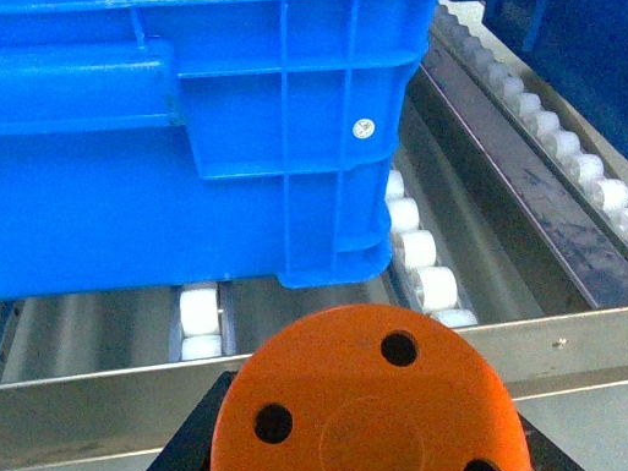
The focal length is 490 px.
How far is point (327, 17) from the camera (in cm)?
18.1
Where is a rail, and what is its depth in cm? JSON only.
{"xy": [585, 345], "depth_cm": 28.3}
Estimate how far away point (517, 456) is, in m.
0.07
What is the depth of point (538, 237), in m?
0.31
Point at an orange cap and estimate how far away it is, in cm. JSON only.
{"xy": [371, 449], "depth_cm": 6.6}
